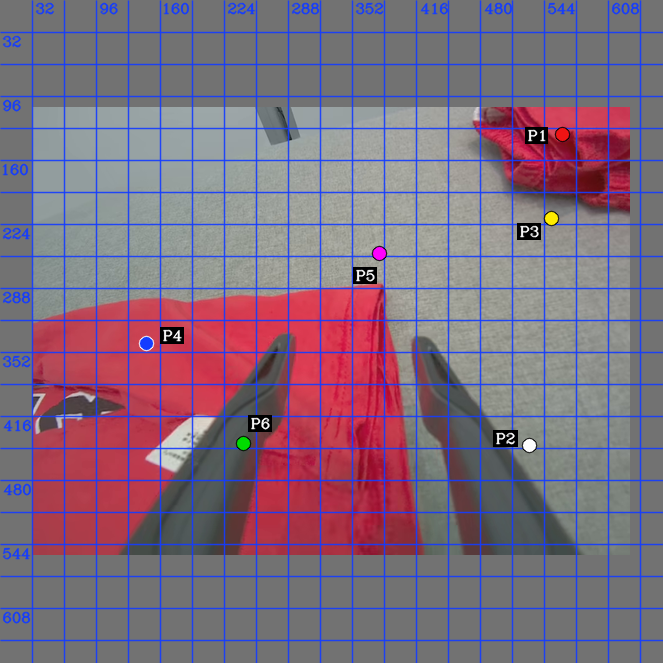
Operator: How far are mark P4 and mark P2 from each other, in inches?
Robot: 8.1 inches
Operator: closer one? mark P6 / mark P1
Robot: mark P6
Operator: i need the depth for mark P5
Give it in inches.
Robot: 7.8 inches
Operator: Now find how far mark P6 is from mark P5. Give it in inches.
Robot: 6.2 inches
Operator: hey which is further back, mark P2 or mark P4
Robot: mark P4
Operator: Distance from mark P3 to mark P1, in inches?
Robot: 1.9 inches
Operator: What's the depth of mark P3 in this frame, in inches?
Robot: 7.1 inches
